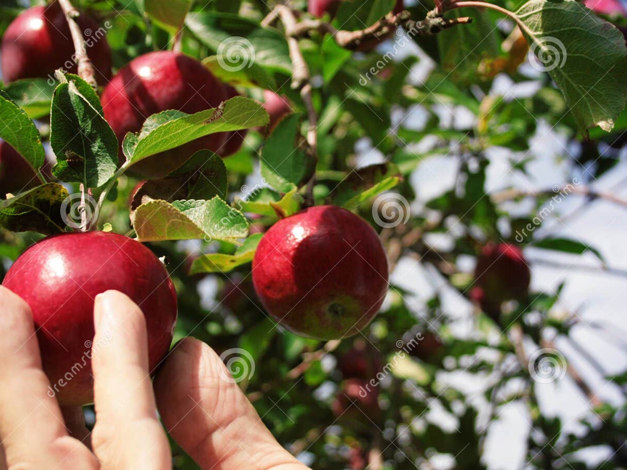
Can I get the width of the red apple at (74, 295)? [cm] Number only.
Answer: 6.7
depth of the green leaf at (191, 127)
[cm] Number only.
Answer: 38.4
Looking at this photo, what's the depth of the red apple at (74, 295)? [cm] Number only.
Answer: 36.4
